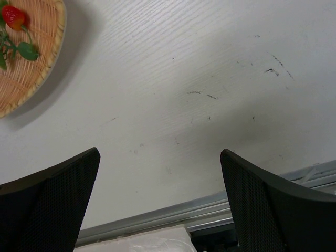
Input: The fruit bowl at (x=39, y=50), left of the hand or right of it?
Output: Left.
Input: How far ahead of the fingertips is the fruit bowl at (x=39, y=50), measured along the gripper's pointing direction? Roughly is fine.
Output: 15 cm.
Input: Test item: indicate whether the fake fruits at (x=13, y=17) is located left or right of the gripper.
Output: Left.
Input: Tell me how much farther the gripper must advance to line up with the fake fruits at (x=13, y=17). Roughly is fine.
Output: 17 cm.
